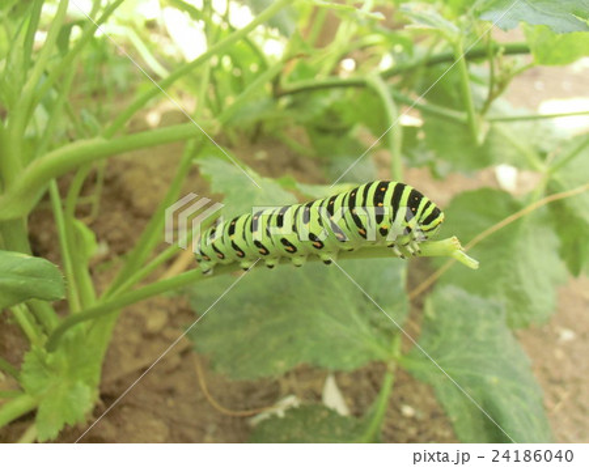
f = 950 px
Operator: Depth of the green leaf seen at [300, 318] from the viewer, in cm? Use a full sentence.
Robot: Along the camera's viewing axis, the green leaf seen at [300, 318] is 21.6 cm out.
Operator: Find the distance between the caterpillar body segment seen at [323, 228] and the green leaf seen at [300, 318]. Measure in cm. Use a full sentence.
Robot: The direct distance between the caterpillar body segment seen at [323, 228] and the green leaf seen at [300, 318] works out to 6.5 cm.
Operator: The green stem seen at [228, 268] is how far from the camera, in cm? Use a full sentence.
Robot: The range from the camera to the green stem seen at [228, 268] is 16.8 cm.
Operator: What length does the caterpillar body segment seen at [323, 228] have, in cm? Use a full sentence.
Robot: The longest visible dimension of the caterpillar body segment seen at [323, 228] is 4.0 cm.
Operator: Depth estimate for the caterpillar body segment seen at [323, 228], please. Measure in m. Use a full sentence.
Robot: The caterpillar body segment seen at [323, 228] has a depth from the camera of 0.154 m.
